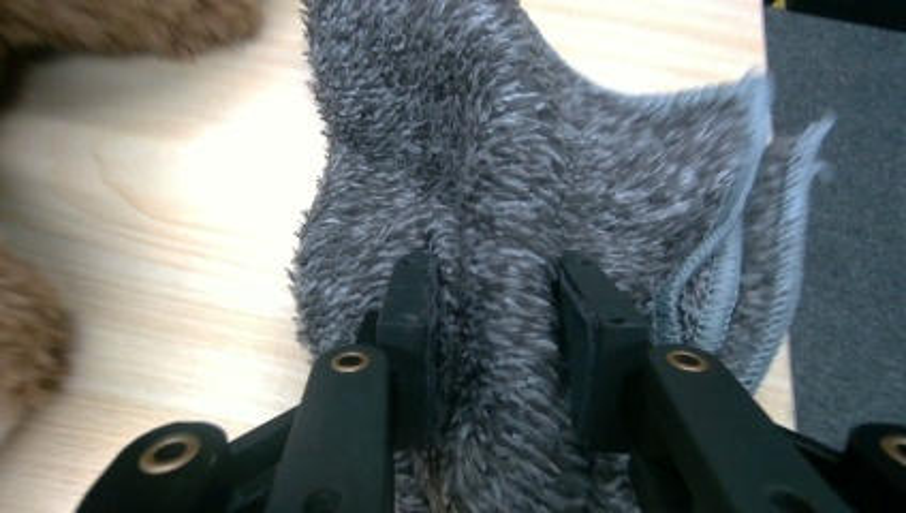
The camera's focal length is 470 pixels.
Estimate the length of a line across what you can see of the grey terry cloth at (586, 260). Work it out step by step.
Physical size ≈ 12.4 cm
Endpoints: (301, 249), (800, 269)
Apparent size = √((800 − 301)² + (269 − 249)²) = 499 px
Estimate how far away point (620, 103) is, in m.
0.154
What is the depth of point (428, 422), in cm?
7.7
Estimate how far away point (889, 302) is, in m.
0.789
